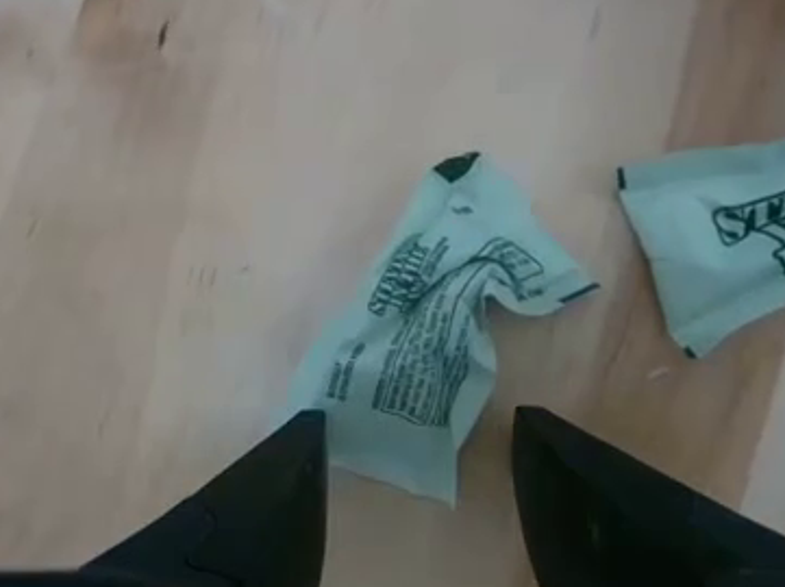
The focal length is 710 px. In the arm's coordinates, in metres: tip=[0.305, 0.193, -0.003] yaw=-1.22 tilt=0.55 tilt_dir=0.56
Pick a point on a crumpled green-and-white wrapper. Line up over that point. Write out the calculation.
Crumpled green-and-white wrapper: at (427, 329)
Where the gripper would land: (427, 441)
Gap right in the picture ≈ 0.000 m
Gap up in the picture ≈ 0.016 m
Picture right, in the arm's axes = (cos(yaw), sin(yaw)) = (cos(-1.22), sin(-1.22)) = (0.344, -0.939)
Picture up, in the arm's axes = (-sin(yaw), cos(yaw)) = (0.939, 0.344)
Move = gap right * picture right + gap up * picture up = 0.000 * (0.344, -0.939) + 0.016 * (0.939, 0.344) = (0.015, 0.006) m
Goal = tip + move = (0.305, 0.193) + (0.015, 0.006) = (0.320, 0.199) m
Distance to move = sqrt(0.015^2 + 0.006^2) = 0.016 m
Lined up already (within 0.02 m)? 0.016 < 0.02, so yes
